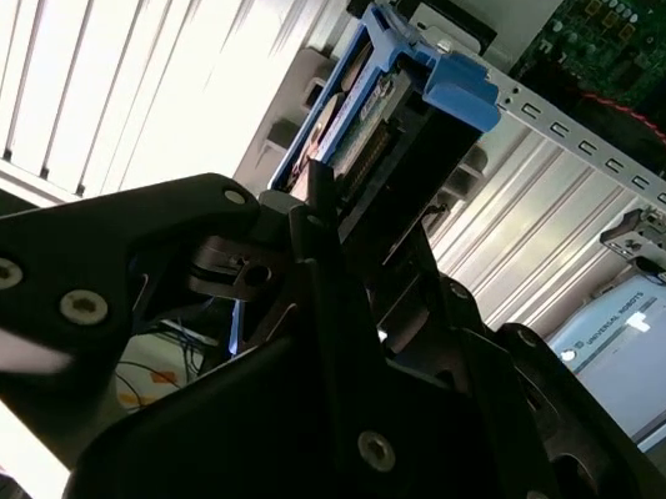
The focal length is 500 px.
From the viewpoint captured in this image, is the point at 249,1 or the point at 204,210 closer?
the point at 204,210

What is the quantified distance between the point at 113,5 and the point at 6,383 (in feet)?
1.472

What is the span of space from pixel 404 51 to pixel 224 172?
377 millimetres

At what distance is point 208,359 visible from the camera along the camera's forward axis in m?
1.456

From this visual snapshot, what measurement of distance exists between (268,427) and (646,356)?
0.641 metres

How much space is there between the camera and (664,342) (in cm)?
57.0

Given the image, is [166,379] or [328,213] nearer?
[328,213]

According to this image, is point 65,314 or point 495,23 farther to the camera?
point 495,23

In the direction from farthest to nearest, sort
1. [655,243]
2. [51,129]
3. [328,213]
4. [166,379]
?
[166,379]
[51,129]
[655,243]
[328,213]

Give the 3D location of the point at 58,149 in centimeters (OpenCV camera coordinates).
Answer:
(-28.3, -10.4, 49.6)

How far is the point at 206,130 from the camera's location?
479mm

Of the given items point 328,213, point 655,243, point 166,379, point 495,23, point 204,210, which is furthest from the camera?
point 166,379

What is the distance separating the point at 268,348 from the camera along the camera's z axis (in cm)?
8.4

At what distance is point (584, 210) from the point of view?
1.673ft

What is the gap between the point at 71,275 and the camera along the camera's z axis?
72 mm

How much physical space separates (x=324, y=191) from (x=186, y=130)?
38.8cm

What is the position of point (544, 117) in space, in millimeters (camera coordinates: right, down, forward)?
(123, -77, 291)

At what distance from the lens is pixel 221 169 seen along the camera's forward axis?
0.500 m

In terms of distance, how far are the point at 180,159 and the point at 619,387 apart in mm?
575

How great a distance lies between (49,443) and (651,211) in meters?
0.415

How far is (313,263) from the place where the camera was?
9.9 centimetres

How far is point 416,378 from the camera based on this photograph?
91 millimetres

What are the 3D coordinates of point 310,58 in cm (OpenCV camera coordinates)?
(-2.0, -16.9, 43.4)
